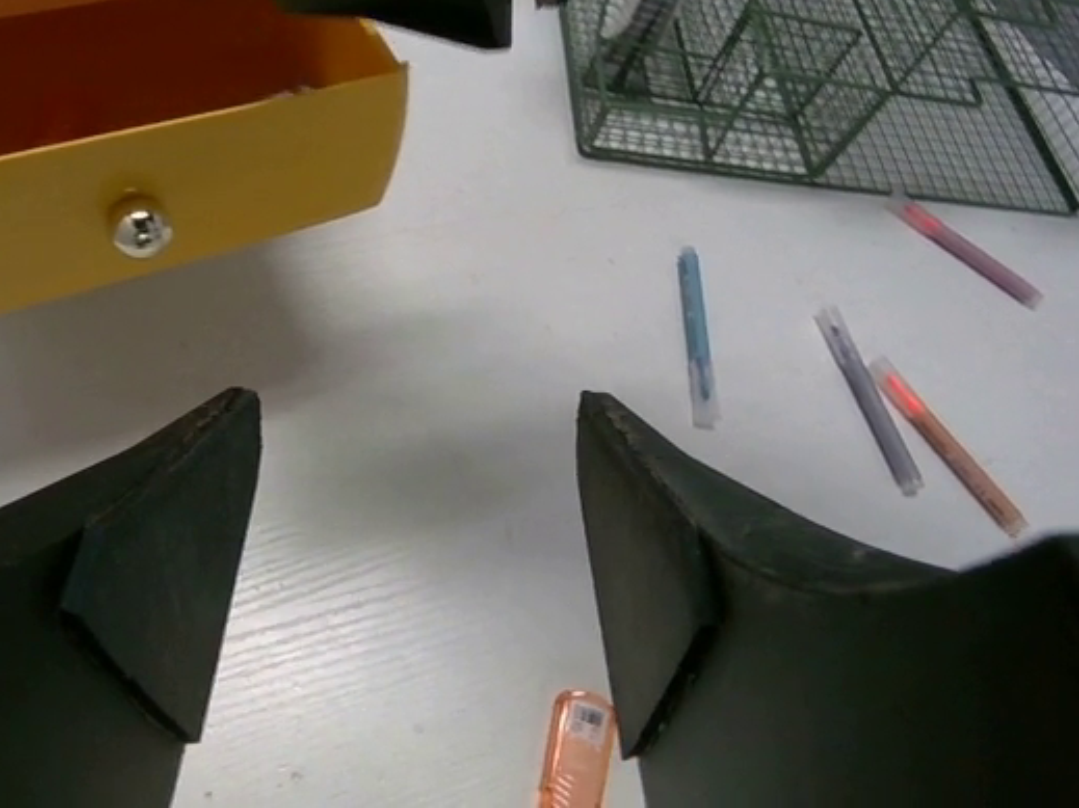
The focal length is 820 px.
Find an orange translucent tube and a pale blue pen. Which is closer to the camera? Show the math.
Orange translucent tube: at (581, 736), depth ≈ 35.5 cm
Pale blue pen: at (689, 266), depth ≈ 50.7 cm
Compare the depths: 35.5 < 50.7
Closer to the camera: orange translucent tube
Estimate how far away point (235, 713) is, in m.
0.341
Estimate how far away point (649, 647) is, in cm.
9.5
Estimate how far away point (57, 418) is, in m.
0.392
